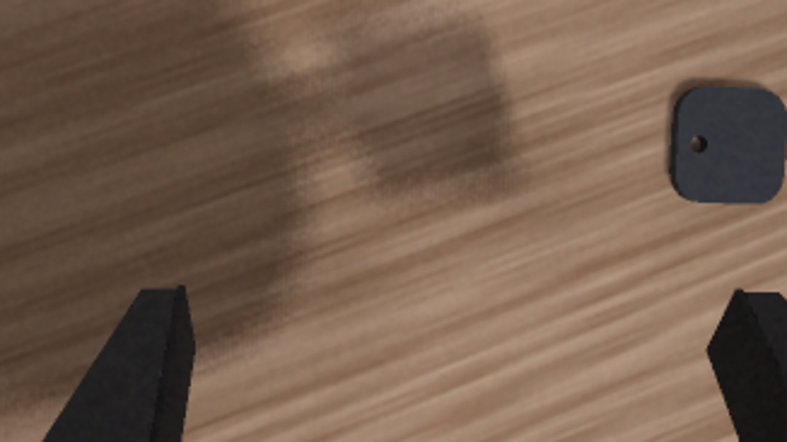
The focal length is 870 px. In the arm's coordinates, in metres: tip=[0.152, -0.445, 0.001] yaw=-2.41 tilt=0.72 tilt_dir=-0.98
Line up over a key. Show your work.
Key: at (739, 146)
Where the gripper would land if it went straight down: (395, 271)
Error right in the image ≈ 0.081 m
Error up in the image ≈ 0.028 m
Image right, in the arm's axes = (cos(yaw), sin(yaw)) = (cos(-2.41), sin(-2.41)) = (-0.744, -0.668)
Image up, in the arm's axes = (-sin(yaw), cos(yaw)) = (0.668, -0.744)
Move = error right · image right + error up · image up = 0.081 · (-0.744, -0.668) + 0.028 · (0.668, -0.744) = (-0.042, -0.075) m
Target = tip + move = (0.152, -0.445) + (-0.042, -0.075) = (0.110, -0.520) m
Length of the move = √((-0.042)² + (-0.075)²) = 0.086 m
Lined up before the move (within 0.02 m)? 0.086 ≥ 0.02, so no
